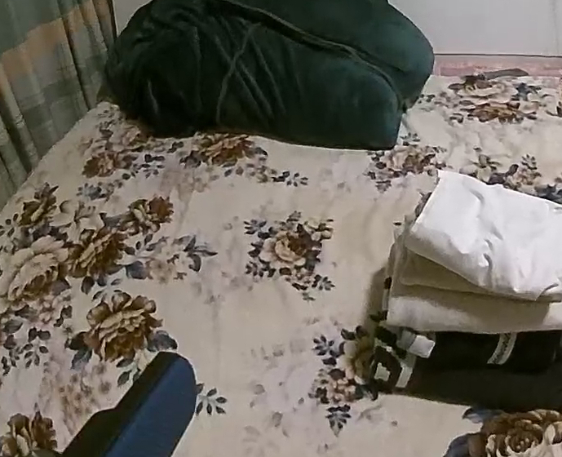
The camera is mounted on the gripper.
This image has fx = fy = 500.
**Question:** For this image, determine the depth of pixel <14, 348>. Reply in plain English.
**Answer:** 84.7cm, roughly.

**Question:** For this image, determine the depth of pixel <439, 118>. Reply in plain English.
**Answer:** 122.3cm, roughly.

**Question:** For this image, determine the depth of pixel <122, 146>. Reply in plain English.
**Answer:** 132.0cm, roughly.

